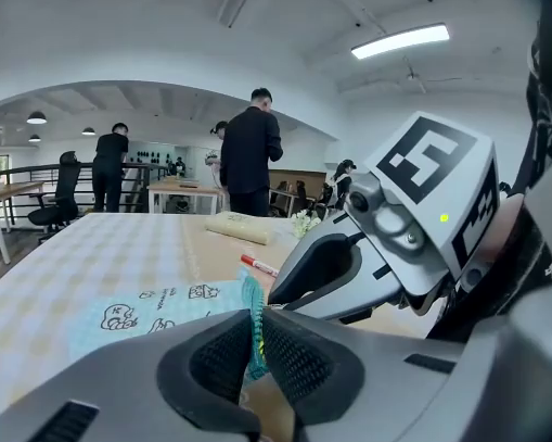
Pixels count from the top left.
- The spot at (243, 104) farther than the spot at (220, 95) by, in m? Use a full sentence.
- The depth of the spot at (243, 104) exceeds that of the spot at (220, 95) by 0.34 m.
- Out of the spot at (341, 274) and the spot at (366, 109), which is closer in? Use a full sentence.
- Between the spot at (341, 274) and the spot at (366, 109), the one more in the foreground is the spot at (341, 274).
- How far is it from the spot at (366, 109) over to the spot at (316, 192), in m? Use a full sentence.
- The spot at (366, 109) and the spot at (316, 192) sit about 2.25 m from each other.
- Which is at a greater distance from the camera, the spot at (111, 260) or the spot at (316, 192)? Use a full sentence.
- As for the spot at (111, 260) and the spot at (316, 192), the farther away is the spot at (316, 192).
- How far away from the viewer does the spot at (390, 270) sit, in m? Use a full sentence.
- The spot at (390, 270) has a depth from the camera of 0.10 m.
